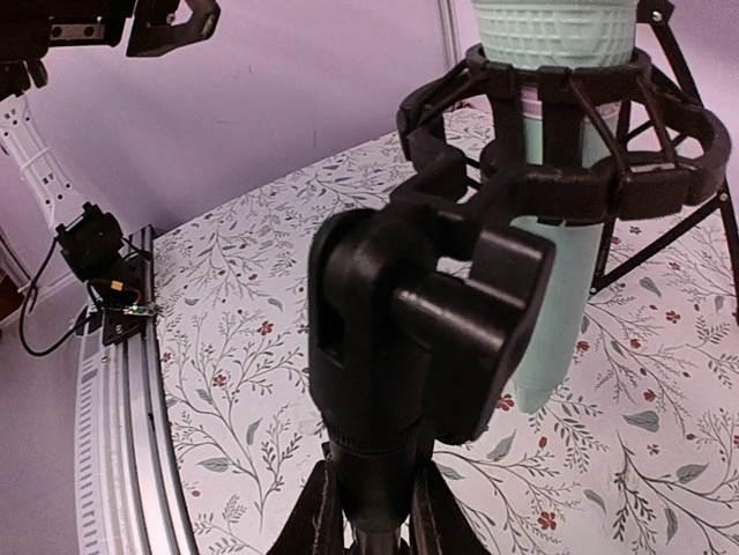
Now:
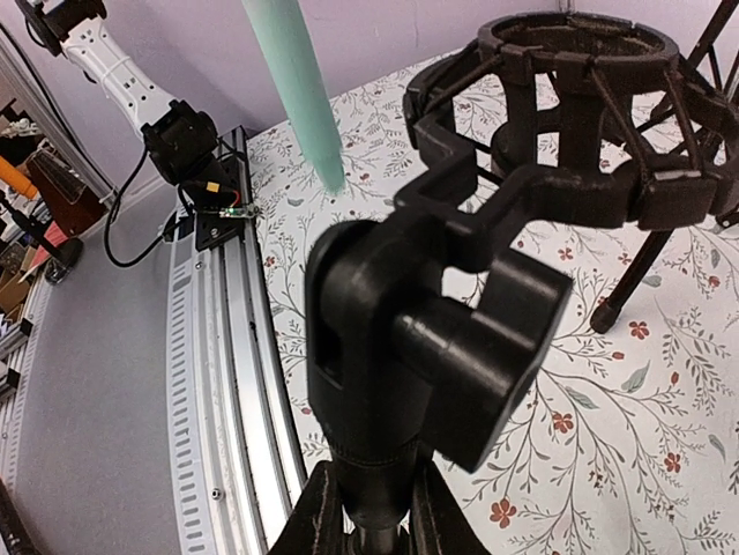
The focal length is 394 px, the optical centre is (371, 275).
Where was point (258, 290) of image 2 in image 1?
[155, 384]
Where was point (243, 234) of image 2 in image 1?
[144, 331]
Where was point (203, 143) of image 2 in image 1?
[110, 243]
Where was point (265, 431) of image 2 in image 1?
[161, 513]
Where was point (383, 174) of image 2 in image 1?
[269, 274]
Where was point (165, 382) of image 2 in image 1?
[73, 469]
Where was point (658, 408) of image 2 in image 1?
[527, 472]
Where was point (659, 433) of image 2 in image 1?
[530, 495]
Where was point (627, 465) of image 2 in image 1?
[498, 528]
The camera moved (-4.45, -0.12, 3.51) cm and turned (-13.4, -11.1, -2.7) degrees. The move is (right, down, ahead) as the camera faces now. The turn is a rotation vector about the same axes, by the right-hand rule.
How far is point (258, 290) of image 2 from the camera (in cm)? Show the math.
In image 1: (155, 384)
Lens distortion: too large to triangulate
Estimated depth ≈ 40.0 cm
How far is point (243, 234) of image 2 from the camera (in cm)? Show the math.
In image 1: (144, 331)
Lens distortion: too large to triangulate
Estimated depth ≈ 46.5 cm
